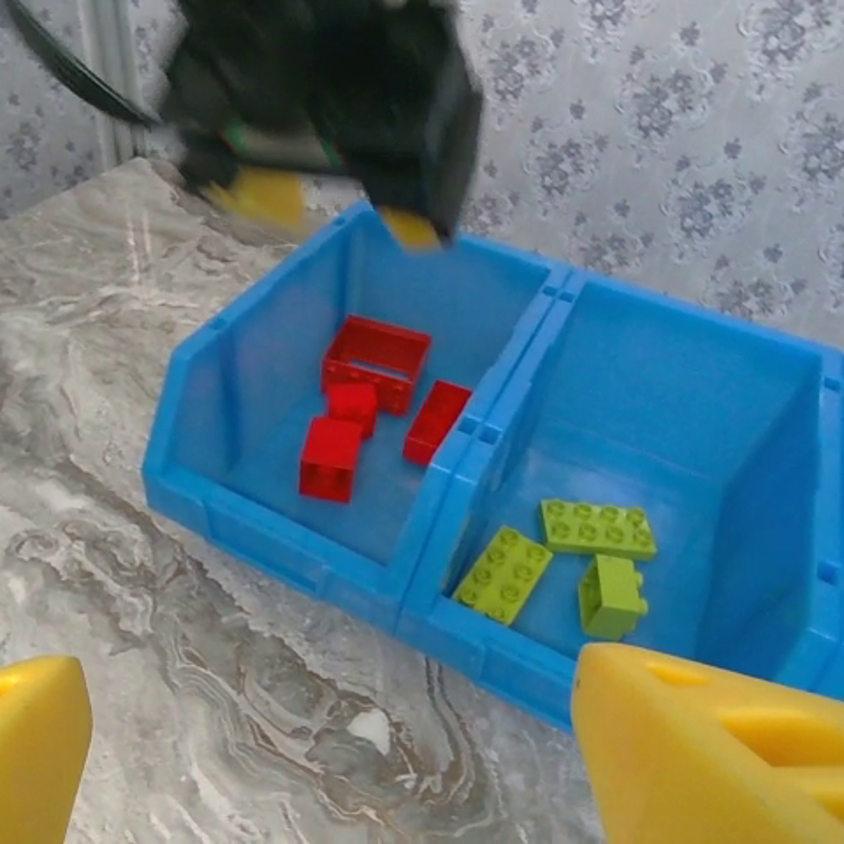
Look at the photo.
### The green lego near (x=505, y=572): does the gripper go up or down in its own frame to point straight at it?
down

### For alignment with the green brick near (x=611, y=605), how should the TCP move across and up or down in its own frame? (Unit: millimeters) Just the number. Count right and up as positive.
[+144, -157]

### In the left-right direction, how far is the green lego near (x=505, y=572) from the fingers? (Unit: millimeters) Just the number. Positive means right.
+98

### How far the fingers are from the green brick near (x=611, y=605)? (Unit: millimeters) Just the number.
293

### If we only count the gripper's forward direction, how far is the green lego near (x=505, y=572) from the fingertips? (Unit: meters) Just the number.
0.228

